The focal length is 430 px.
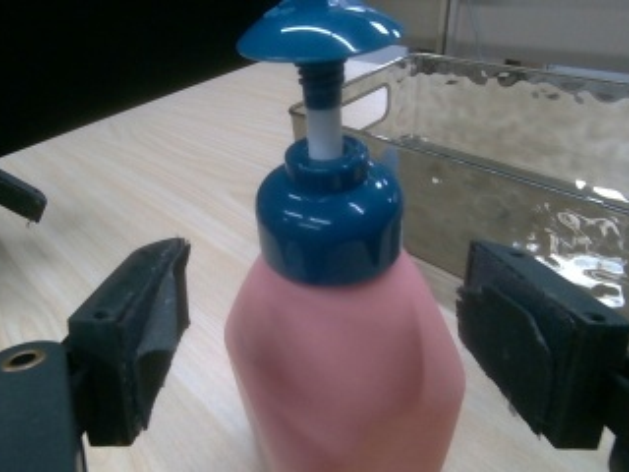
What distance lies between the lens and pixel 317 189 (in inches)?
3.83

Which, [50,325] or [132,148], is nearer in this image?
[50,325]

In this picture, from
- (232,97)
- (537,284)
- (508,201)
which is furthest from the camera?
(232,97)

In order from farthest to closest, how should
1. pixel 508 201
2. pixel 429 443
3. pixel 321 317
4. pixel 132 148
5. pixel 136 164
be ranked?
pixel 132 148
pixel 136 164
pixel 508 201
pixel 429 443
pixel 321 317

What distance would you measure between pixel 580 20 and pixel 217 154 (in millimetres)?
1673

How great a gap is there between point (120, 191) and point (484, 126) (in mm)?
324

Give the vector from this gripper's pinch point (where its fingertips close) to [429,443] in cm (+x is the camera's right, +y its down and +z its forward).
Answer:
(3.4, 5.7, 2.0)

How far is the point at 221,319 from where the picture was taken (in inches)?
9.79

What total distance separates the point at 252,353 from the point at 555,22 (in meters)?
1.912

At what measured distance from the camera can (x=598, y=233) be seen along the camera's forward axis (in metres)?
0.189

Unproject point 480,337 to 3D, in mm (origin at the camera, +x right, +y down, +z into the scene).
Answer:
(34, 21, 90)

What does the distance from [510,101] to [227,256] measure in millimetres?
250

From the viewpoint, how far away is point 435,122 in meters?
0.397

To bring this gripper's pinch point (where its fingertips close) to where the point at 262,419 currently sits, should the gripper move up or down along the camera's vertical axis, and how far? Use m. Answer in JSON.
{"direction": "down", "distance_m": 0.048}

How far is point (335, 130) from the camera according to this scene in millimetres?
95

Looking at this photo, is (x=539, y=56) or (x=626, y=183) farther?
(x=539, y=56)

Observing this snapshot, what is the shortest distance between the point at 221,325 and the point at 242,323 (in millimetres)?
128

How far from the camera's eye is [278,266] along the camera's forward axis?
0.352ft

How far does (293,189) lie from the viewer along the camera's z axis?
0.100m

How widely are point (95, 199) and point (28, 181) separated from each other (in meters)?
0.102

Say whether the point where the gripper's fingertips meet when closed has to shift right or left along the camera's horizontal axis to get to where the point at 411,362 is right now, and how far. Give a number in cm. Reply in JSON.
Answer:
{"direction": "right", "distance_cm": 2.4}

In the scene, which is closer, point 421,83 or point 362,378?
point 362,378

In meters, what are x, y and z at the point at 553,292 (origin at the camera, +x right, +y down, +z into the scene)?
(0.039, 0.009, 0.073)

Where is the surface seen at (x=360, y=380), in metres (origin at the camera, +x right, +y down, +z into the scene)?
(0.011, 0.037, 0.109)

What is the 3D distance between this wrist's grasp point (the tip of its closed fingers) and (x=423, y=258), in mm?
173

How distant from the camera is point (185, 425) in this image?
0.647ft

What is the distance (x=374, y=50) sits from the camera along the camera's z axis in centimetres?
7.5
